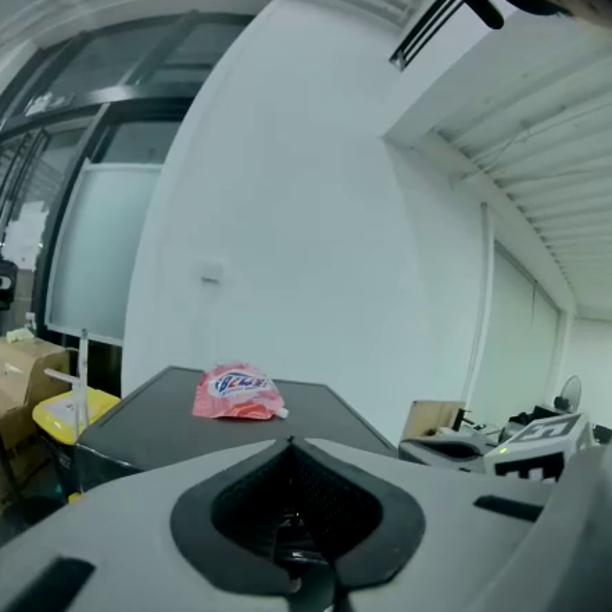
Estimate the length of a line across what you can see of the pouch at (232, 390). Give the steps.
Physical size ≈ 21.4 cm
Edges: (195, 389), (280, 392)
Size in the image = √((280 - 195)² + (392 - 389)²) = 85 px
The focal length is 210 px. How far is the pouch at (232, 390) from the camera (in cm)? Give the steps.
Depth = focal length · physical size / size in the image = 210 · 21.4 / 85 = 52.9 cm
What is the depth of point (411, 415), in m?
1.24
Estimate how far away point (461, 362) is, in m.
1.31
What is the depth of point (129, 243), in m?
1.10
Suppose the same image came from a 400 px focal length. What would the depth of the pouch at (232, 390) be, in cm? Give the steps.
Depth = focal length · physical size / size in the image = 400 · 21.4 / 85 = 100.7 cm
